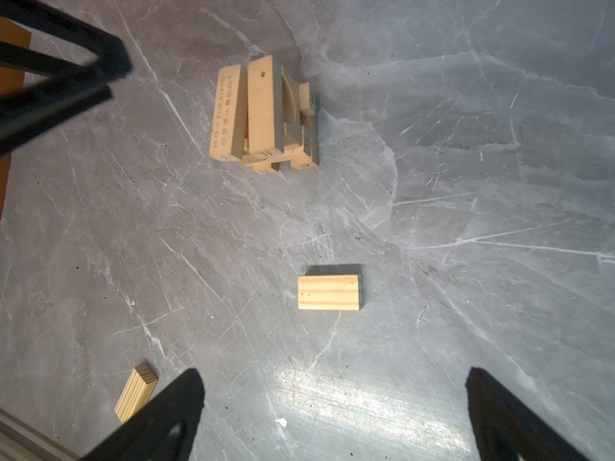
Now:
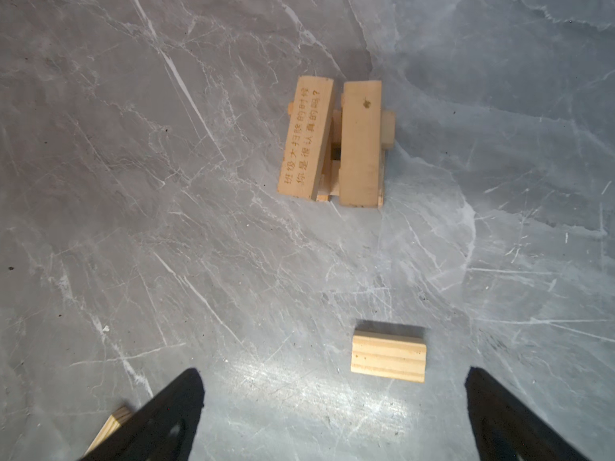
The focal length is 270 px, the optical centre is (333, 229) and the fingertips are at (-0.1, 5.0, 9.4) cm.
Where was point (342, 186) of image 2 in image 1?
[250, 139]
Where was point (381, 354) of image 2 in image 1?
[321, 289]
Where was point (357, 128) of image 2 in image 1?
[257, 93]
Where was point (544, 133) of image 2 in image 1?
[448, 68]
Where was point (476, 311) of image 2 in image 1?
[405, 241]
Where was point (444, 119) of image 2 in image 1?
[361, 81]
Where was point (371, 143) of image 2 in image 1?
[267, 101]
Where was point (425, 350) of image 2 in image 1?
[357, 280]
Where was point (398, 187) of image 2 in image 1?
[329, 146]
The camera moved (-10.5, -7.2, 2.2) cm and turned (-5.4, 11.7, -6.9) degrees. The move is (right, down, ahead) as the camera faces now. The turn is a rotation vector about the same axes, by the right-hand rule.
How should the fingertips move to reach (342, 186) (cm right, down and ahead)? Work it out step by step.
Same point in image 1: (250, 139)
Lens distortion: small
Without the rotation = (250, 139) rotated by (5.4, -11.7, 6.9) degrees = (195, 86)
Disparity in x = 195 - 342 = -147 px
Pixels from centre = 195 - 333 = -138 px
Depth = (focal length * move right - pixels from centre * move ahead) / disparity = (270 * (-10.5) - (-138) * 2.2) / (-147) = (-2835 - (-303.6)) / (-147) = -2531.4 / (-147) = 17.2 cm
Right of the camera: about 0.6 cm
Down from the camera: about -2.6 cm
From the fingertips = (right, down, depth) - fingertips = (0.6, -2.6, 17.2) - (-0.1, 5.0, 9.4) = (0.7, -7.6, 7.8) cm
Would closing now pinch that exact spot? no
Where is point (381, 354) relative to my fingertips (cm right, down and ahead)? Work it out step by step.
Same point in image 1: (321, 289)
Lens distortion: small
Without the rotation = (321, 289) rotated by (5.4, -11.7, 6.9) degrees = (259, 259)
Disparity in x = 259 - 381 = -122 px
Pixels from centre = 259 - 333 = -74 px
Depth = (focal length * move right - pixels from centre * move ahead) / disparity = (270 * (-10.5) - (-74) * 2.2) / (-122) = (-2835 - (-162.8)) / (-122) = -2672.2 / (-122) = 21.9 cm
Right of the camera: about 3.9 cm
Down from the camera: about 9.6 cm
From the fingertips = (right, down, depth) - fingertips = (3.9, 9.6, 21.9) - (-0.1, 5.0, 9.4) = (4.0, 4.6, 12.5) cm
Would closing now pinch that exact spot? no
